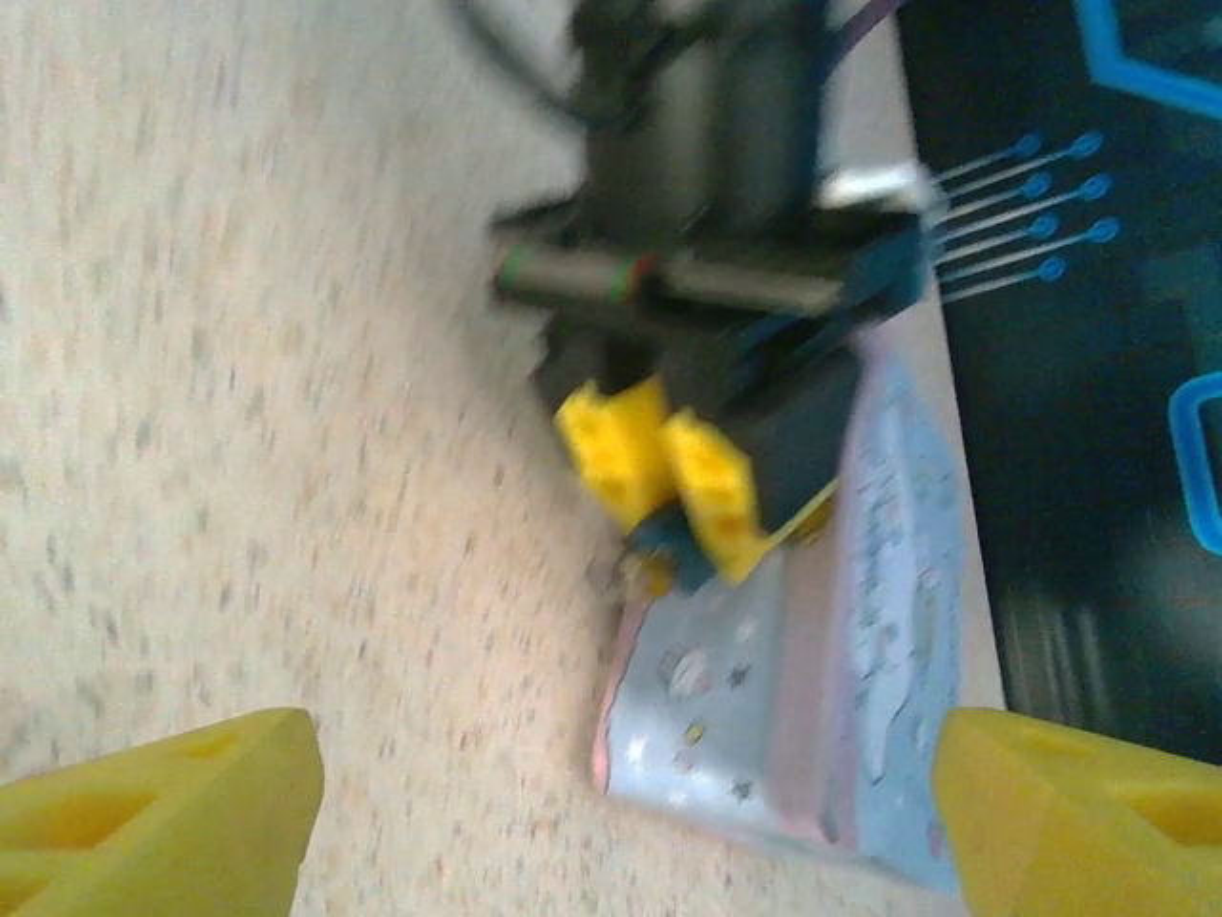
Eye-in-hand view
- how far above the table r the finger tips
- About 11.0 cm.
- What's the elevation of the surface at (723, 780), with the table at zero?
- About 5.5 cm.
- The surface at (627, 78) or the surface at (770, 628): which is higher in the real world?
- The surface at (627, 78).
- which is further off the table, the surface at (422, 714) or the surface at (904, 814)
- The surface at (904, 814).
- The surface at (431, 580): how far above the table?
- About 0.0 cm.
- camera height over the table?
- About 17.4 cm.
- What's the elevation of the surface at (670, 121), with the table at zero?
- About 10.1 cm.
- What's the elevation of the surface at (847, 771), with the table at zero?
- About 8.1 cm.
